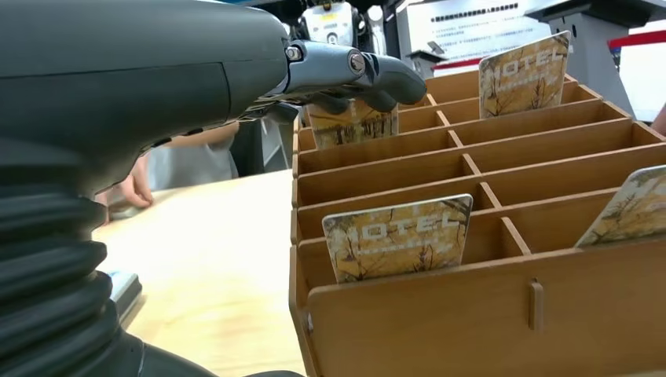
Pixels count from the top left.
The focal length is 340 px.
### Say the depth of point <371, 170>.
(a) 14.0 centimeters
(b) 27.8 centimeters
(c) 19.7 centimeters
c

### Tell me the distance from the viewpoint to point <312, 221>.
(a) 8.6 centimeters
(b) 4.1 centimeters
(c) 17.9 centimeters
c

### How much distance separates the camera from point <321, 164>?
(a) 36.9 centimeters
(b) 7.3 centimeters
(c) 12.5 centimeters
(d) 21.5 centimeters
d

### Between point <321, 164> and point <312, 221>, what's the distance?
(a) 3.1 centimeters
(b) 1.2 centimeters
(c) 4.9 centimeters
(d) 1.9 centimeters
c

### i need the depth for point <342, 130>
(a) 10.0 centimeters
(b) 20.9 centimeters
b

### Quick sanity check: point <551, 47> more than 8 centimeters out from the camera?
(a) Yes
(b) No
a

